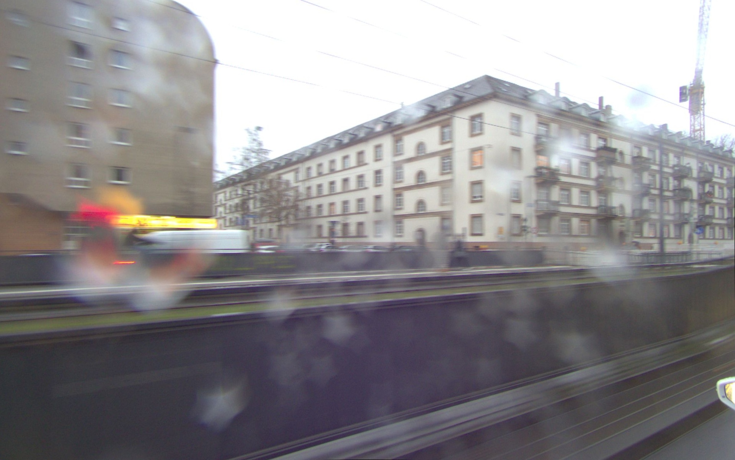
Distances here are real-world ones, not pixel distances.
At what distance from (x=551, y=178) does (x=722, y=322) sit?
124ft

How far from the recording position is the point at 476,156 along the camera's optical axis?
1471 inches

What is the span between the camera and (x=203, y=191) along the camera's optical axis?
99.3 ft

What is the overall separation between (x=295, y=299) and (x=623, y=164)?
5128 cm

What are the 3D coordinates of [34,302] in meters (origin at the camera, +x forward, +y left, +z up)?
(8.17, 7.28, -1.44)

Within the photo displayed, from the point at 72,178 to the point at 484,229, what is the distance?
34355mm

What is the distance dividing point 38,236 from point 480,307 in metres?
30.9

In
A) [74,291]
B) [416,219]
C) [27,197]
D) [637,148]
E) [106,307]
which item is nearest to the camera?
[74,291]

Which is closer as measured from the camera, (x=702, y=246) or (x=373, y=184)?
(x=702, y=246)

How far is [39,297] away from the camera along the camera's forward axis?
825cm

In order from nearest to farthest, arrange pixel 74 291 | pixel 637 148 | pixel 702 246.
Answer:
pixel 74 291 → pixel 702 246 → pixel 637 148

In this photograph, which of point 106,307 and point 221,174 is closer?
point 106,307

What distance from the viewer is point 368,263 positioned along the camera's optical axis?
15208 millimetres

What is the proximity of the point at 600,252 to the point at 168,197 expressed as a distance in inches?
1265

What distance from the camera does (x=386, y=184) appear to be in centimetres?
4707

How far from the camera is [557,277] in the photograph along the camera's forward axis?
603 inches

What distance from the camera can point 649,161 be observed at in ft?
165

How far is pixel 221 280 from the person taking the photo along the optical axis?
419 inches

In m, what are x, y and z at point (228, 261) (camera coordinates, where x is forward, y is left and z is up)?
(12.57, 4.72, -0.92)

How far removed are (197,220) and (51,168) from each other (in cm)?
955

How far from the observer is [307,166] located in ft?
208

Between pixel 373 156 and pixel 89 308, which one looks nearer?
pixel 89 308

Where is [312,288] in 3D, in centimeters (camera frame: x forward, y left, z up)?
(1147, 174, -161)
